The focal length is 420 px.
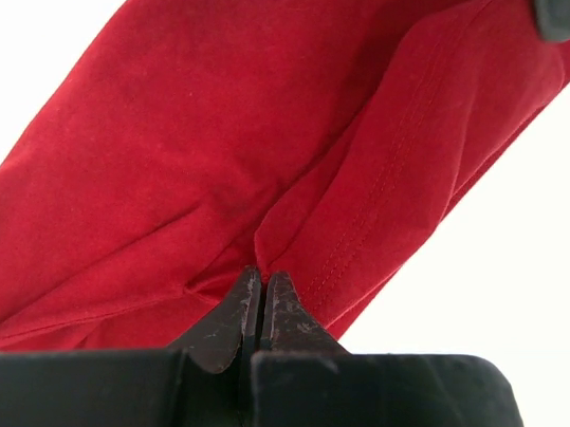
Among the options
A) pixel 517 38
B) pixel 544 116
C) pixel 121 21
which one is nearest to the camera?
pixel 517 38

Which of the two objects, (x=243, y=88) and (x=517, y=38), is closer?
(x=517, y=38)

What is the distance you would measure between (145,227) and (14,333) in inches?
3.34

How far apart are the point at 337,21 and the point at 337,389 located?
199mm

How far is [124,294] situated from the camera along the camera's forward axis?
207 millimetres

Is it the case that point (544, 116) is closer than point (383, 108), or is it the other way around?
point (383, 108)

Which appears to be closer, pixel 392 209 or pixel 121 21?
pixel 392 209

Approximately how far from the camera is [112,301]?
20.6cm

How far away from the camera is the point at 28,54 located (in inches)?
7.84

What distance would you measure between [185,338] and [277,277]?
1.91 inches

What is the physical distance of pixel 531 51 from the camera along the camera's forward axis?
166mm

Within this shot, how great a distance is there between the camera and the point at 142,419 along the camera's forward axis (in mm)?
32

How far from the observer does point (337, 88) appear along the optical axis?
8.11 inches

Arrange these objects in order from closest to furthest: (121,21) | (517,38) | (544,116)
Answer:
(517,38) < (121,21) < (544,116)

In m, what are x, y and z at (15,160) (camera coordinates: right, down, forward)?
(-0.128, -0.025, 0.196)

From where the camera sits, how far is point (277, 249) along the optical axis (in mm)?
182

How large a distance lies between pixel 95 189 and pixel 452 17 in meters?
0.174

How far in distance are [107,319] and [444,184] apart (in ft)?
0.588

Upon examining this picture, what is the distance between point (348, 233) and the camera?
0.166m

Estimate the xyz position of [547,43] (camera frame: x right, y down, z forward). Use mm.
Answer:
(106, -68, 167)

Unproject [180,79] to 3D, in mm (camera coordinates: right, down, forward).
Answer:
(-49, -62, 196)

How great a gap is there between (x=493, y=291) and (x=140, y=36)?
23.5 centimetres

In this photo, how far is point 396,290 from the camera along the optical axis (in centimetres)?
23.7
